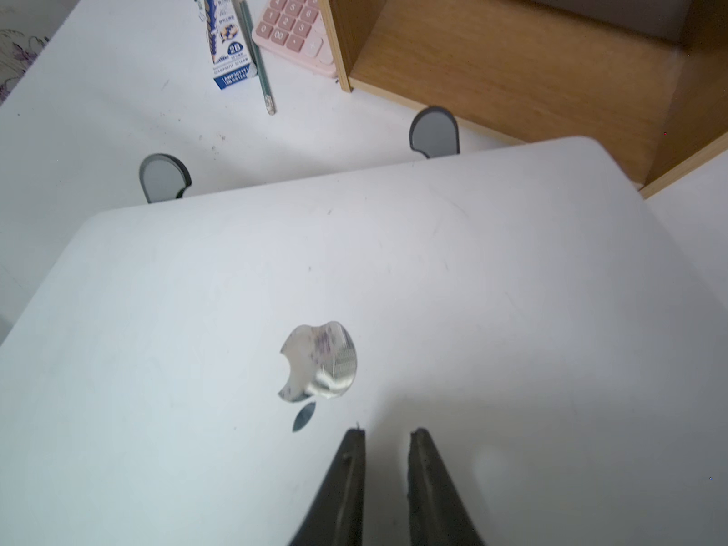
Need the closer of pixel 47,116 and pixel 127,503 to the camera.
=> pixel 127,503
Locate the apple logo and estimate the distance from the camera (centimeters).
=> 319,361, 12cm
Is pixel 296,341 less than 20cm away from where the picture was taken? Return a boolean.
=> true
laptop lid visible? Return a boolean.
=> true
